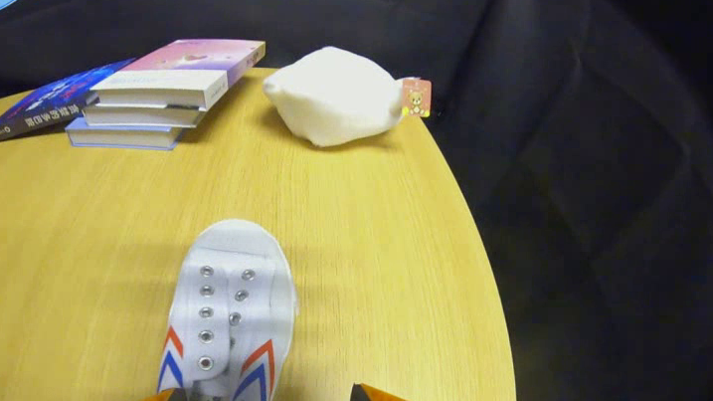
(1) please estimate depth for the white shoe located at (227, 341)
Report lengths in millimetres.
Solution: 162 mm
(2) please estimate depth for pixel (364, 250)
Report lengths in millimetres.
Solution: 301 mm
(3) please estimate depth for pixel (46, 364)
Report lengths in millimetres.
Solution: 131 mm
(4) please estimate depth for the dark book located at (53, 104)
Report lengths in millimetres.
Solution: 300 mm
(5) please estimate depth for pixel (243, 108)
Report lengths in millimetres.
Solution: 463 mm
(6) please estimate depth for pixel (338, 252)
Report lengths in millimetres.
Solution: 292 mm
